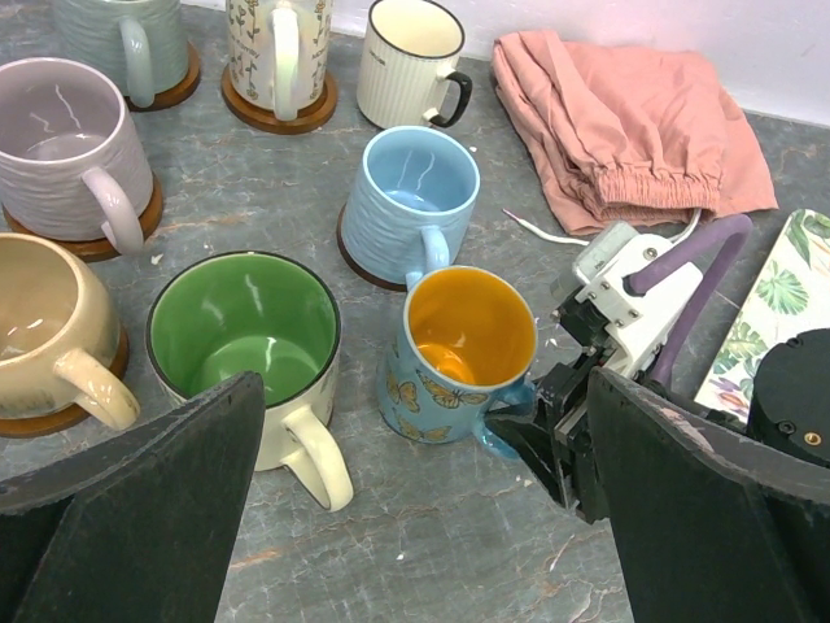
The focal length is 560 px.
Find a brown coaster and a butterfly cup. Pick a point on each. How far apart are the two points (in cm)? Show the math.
Brown coaster: at (34, 427), depth ≈ 34.8 cm
Butterfly cup: at (461, 351), depth ≈ 44.2 cm
Difference in the image plane ≈ 27.5 cm
Depth difference = 44.2 - 34.8 = 9.4 cm
Total distance = sqrt(difference in the image plane^2 + depth difference^2) = sqrt(27.5^2 + 9.4^2) = 29.1 cm
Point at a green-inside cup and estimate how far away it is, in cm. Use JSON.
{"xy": [244, 312], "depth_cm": 37.2}
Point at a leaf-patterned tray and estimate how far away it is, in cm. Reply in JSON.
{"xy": [828, 284], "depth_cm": 61.6}
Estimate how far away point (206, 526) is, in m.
0.111
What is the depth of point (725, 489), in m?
0.079
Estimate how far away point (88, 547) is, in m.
0.073
